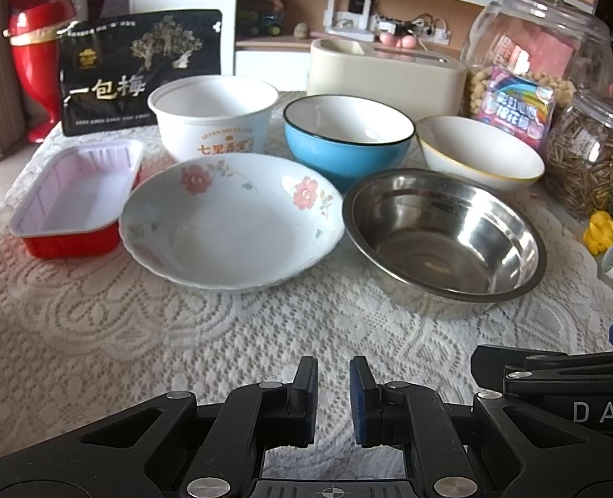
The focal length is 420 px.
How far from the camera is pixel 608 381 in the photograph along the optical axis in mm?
90

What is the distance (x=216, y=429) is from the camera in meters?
0.08

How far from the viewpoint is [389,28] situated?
1.87m

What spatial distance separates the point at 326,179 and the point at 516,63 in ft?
1.33

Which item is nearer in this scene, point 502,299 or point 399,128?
point 502,299

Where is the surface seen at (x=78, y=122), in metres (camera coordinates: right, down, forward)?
(-0.324, -0.180, 0.512)

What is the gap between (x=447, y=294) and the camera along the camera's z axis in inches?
10.24

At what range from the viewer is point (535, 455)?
0.06 meters

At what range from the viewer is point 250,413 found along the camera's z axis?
0.281ft

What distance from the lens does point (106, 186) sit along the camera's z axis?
425mm

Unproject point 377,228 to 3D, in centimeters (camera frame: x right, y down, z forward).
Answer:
(6.2, -1.8, 36.4)

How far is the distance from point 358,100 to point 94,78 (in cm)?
35.7

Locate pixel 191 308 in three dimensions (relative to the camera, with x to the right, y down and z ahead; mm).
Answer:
(-86, 44, 305)

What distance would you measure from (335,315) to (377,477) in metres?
0.13

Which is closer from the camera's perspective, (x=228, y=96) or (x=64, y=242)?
(x=64, y=242)

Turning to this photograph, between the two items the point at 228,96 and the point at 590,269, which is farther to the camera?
the point at 228,96

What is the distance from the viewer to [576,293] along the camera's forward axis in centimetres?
34.2

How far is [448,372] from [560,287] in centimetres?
17.2

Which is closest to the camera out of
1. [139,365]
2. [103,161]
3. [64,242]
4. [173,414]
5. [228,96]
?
[173,414]

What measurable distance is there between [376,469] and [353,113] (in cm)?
39.2

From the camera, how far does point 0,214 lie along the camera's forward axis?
37.2cm

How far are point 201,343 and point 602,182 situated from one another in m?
0.47

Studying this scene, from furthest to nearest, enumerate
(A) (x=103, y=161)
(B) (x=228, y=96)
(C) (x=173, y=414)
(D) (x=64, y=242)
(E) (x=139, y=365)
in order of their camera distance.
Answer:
(B) (x=228, y=96) → (A) (x=103, y=161) → (D) (x=64, y=242) → (E) (x=139, y=365) → (C) (x=173, y=414)
